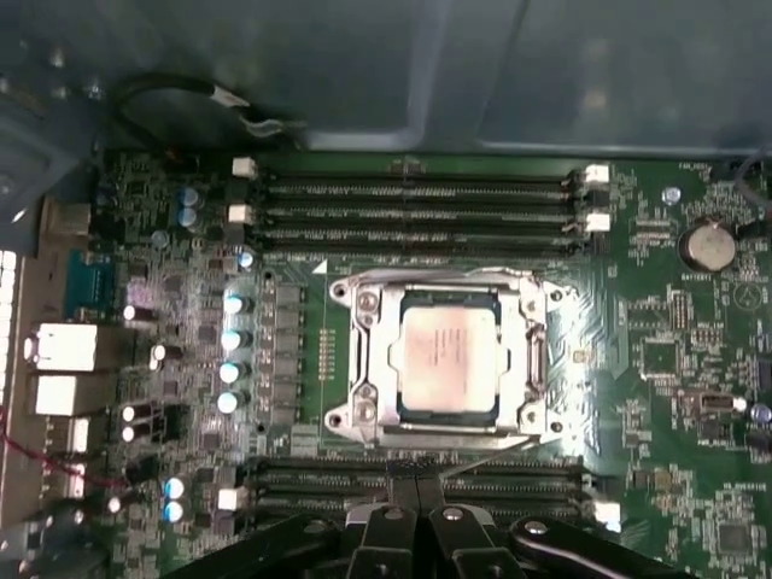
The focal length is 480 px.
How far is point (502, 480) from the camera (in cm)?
19.8
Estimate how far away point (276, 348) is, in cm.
20.1
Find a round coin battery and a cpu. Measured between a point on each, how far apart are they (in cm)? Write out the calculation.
Round coin battery: at (708, 245), depth ≈ 20.4 cm
Cpu: at (446, 355), depth ≈ 19.9 cm
Offset in the image plane ≈ 12.3 cm
Depth offset = 20.4 - 19.9 = 0.5 cm
Straight-line distance = √(offset in the image plane² + depth offset²) = √(12.3² + 0.5²) = 12.3 cm
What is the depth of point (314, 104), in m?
0.182
